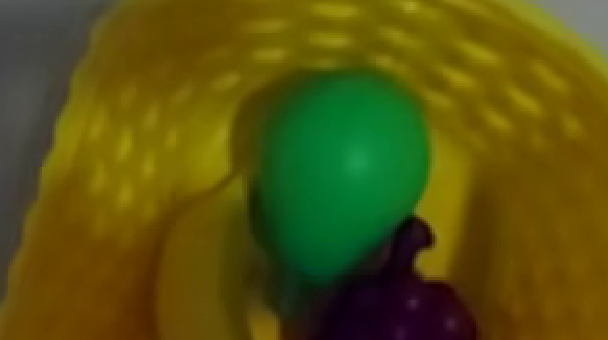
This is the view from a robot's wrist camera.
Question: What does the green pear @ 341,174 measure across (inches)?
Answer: Something like 2.4 inches.

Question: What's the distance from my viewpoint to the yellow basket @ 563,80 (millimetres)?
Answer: Its depth is about 259 millimetres.

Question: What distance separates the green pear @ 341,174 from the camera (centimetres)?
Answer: Somewhere near 27.3 centimetres.

